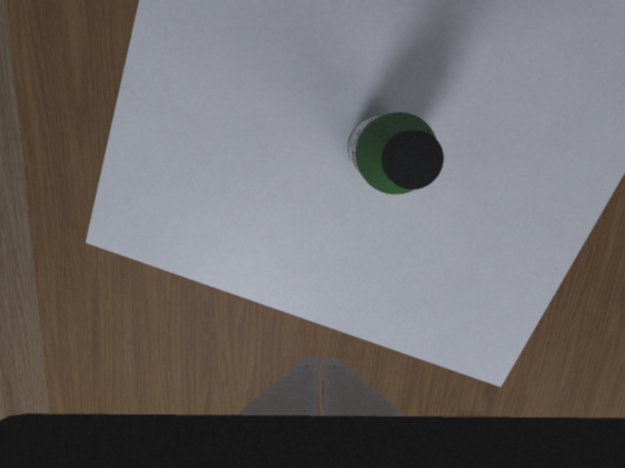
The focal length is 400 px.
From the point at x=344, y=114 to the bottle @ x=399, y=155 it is 16.3 cm.
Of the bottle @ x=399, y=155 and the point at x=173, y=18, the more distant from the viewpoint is the point at x=173, y=18.
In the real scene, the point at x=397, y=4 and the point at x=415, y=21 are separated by 2.0 cm, point to point.
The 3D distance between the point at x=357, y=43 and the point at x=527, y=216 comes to 22.0 cm.
